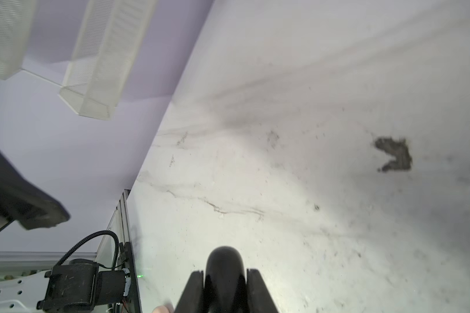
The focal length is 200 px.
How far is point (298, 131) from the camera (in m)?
0.226
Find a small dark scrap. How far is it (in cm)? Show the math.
Pixel: (396, 148)
Edge pixels: (392, 138), (394, 170)
Span in pixels = √((394 − 392)² + (170 − 138)²) = 32 px
Real span ≈ 2.5 cm
Distance from the camera = focal length × real span ÷ span in pixels = 200 × 2.5 ÷ 32 = 15.6 cm
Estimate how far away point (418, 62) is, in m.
0.158
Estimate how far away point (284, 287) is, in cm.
19.4
